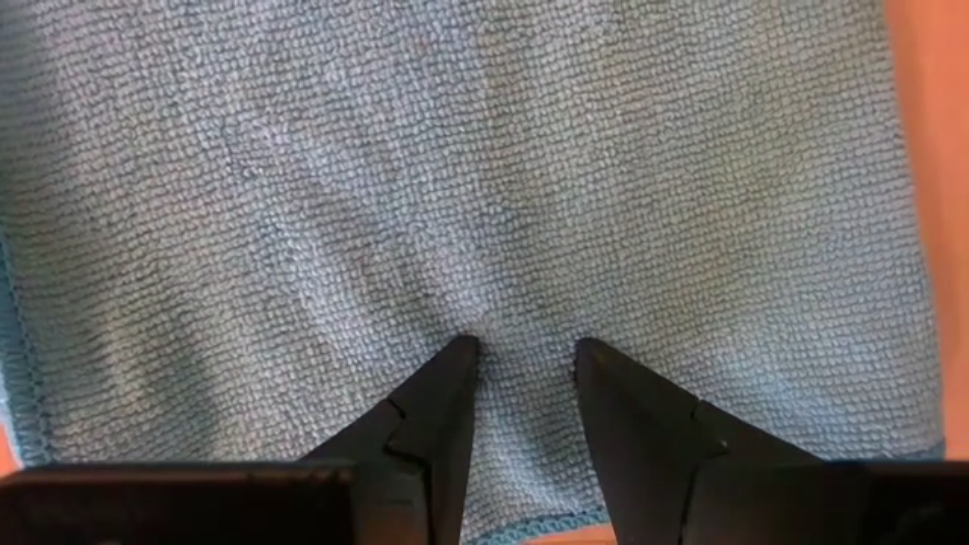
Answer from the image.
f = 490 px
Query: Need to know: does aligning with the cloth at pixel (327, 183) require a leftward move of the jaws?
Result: Yes.
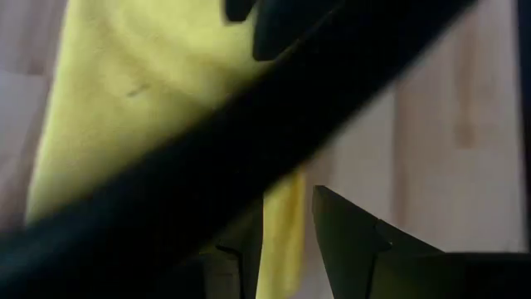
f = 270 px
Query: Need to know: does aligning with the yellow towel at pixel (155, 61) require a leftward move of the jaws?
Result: Yes.
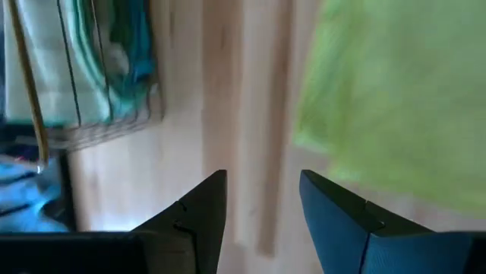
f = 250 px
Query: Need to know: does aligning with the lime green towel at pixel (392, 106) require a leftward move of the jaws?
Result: No.
